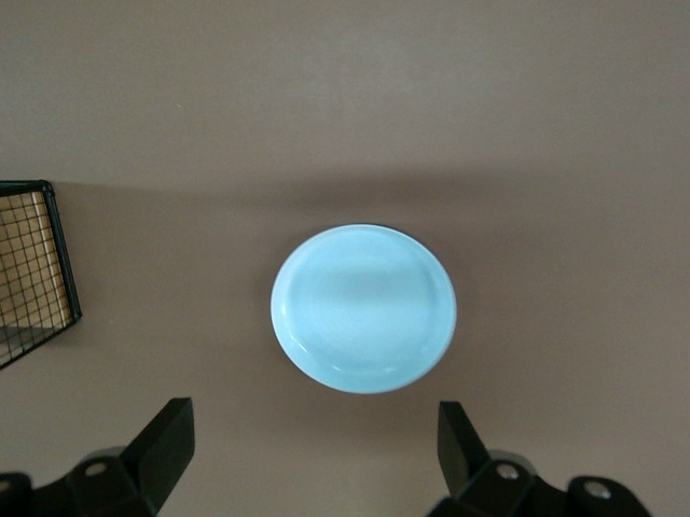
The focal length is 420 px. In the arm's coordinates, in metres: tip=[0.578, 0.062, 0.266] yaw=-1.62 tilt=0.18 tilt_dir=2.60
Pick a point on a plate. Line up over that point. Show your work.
Plate: pixel (362, 298)
Going straight down, the gripper lands at: (356, 248)
Error right in the picture ≈ 0.006 m
Error up in the picture ≈ -0.055 m
Picture right, in the arm's axes = (cos(yaw), sin(yaw)) = (cos(-1.62), sin(-1.62)) = (-0.049, -0.999)
Picture up, in the arm's axes = (-sin(yaw), cos(yaw)) = (0.999, -0.049)
Move = error right × picture right + error up × picture up = 0.006 × (-0.049, -0.999) + (-0.055) × (0.999, -0.049) = (-0.055, -0.003) m
Target = tip + move = (0.578, 0.062) + (-0.055, -0.003) = (0.523, 0.059) m
Distance to move = √((-0.055)² + (-0.003)²) = 0.055 m
Lined up before moving (within 0.02 m)? 0.055 ≥ 0.02, so no
